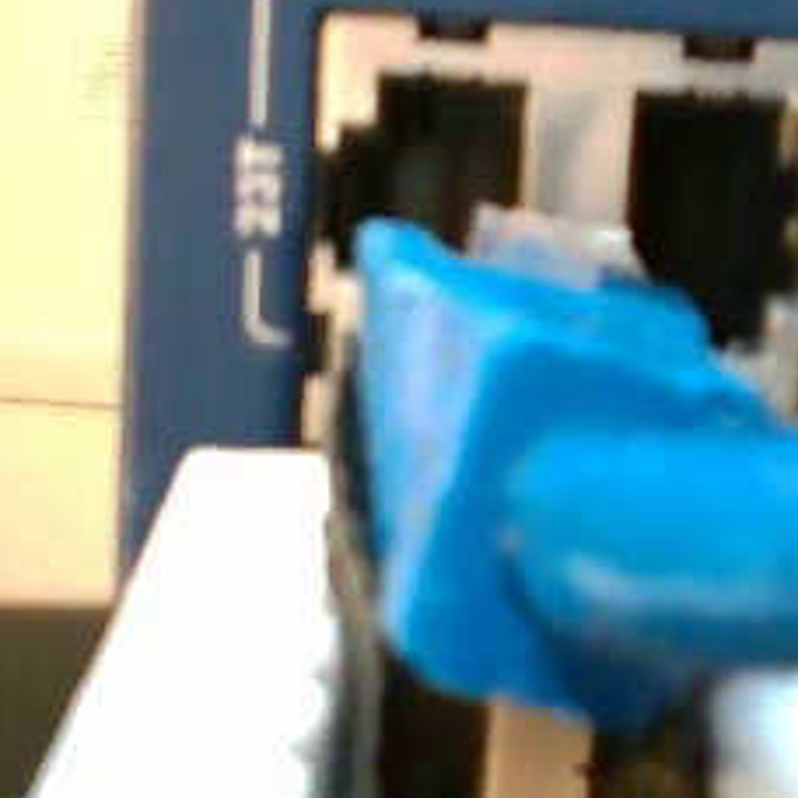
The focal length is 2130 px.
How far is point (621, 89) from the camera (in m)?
0.105
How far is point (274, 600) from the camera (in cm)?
9.4
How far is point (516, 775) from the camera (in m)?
0.110
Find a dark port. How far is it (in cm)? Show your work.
Pixel: (729, 204)
Endpoints: (728, 96), (728, 341)
Size in the image = 341 - 96 = 245 px
Actual size ≈ 1.2 cm
Depth = focal length * actual size / size in the image = 2130 * 1.2 / 245 = 10.4 cm
